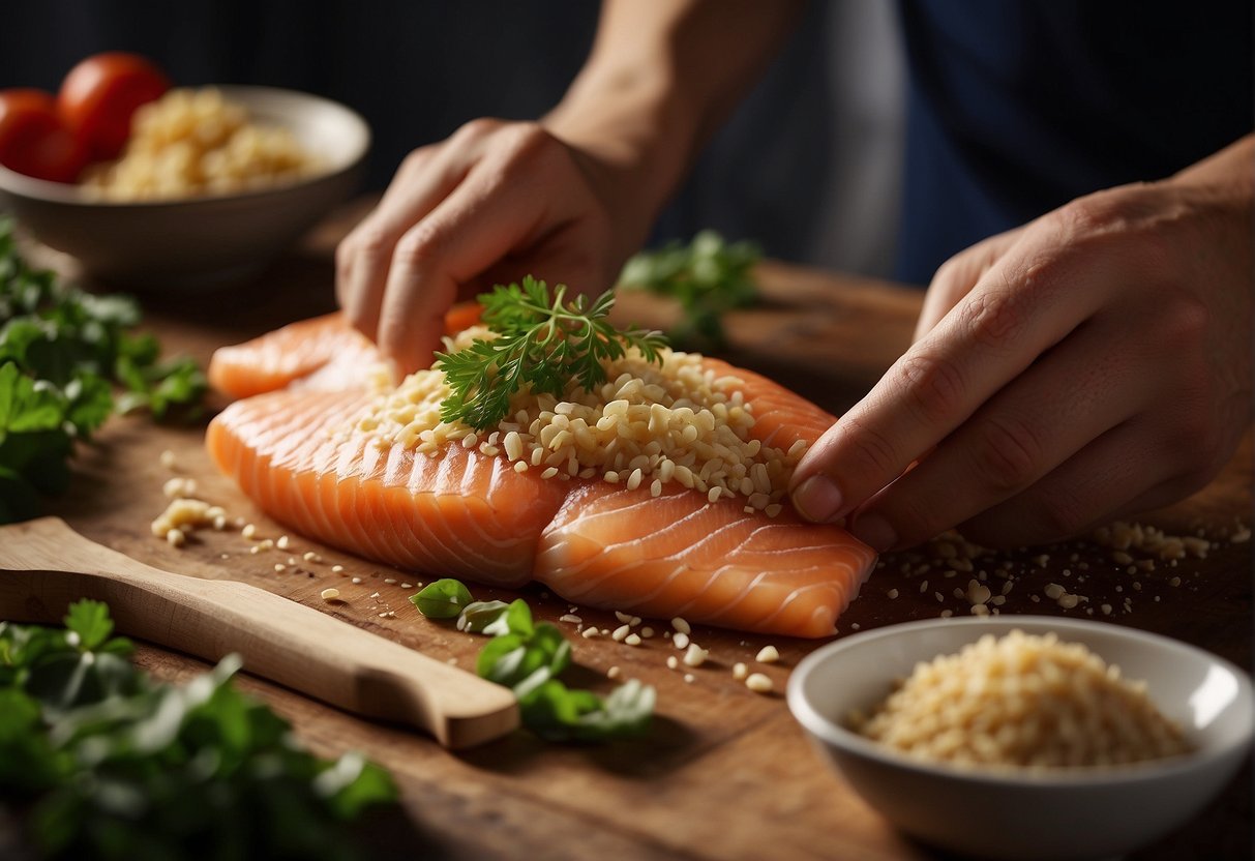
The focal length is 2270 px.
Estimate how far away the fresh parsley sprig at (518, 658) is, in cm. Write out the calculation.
Edges: (419, 590), (631, 733)
Physical span ≈ 6.0 cm
Apparent span = √((631 - 419)² + (733 - 590)²) = 256 px
Distance from the camera = focal length · physical span / apparent span = 2270 · 6.0 / 256 = 53.2 cm
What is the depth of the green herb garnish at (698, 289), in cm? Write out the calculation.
Edges: (619, 288), (757, 288)
Physical span ≈ 5.1 cm
Apparent span = 757 - 619 = 138 px
Distance from the camera = focal length · physical span / apparent span = 2270 · 5.1 / 138 = 83.9 cm
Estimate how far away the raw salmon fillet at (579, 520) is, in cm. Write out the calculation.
Edges: (206, 444), (873, 553)
Physical span ≈ 17.6 cm
Apparent span = √((873 - 206)² + (553 - 444)²) = 676 px
Distance from the camera = focal length · physical span / apparent span = 2270 · 17.6 / 676 = 59.1 cm
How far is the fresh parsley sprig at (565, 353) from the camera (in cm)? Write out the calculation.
Edges: (439, 415), (663, 334)
Physical span ≈ 6.3 cm
Apparent span = √((663 - 439)² + (415 - 334)²) = 238 px
Distance from the camera = focal length · physical span / apparent span = 2270 · 6.3 / 238 = 60.1 cm
